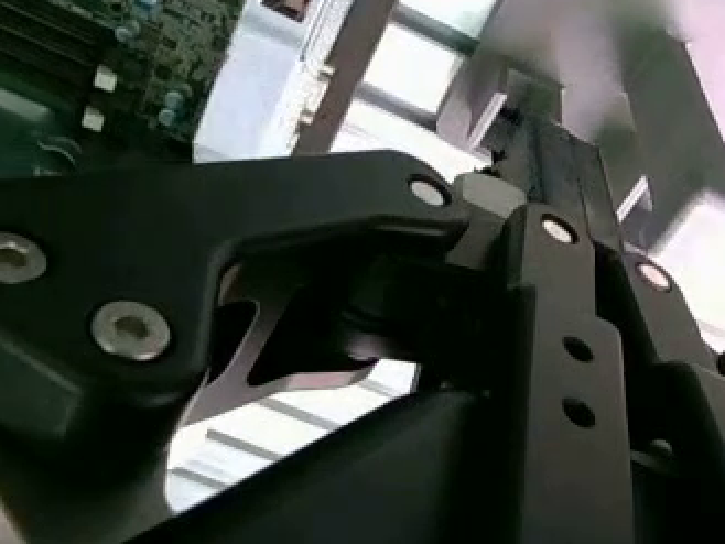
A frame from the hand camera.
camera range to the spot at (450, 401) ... 3.5 inches
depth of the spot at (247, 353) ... 4.0 inches
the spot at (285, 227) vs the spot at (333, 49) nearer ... the spot at (285, 227)
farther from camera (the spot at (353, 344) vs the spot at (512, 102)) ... the spot at (512, 102)
